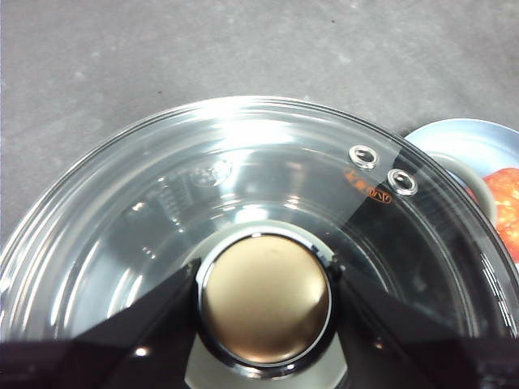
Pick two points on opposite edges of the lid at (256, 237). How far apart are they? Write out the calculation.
True span ≈ 19.9 cm
Endpoints: (12, 237), (496, 237)
Apparent span = 496 − 12 = 484 px
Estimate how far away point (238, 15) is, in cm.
44.7
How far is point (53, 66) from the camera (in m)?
0.40
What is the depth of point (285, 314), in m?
0.10
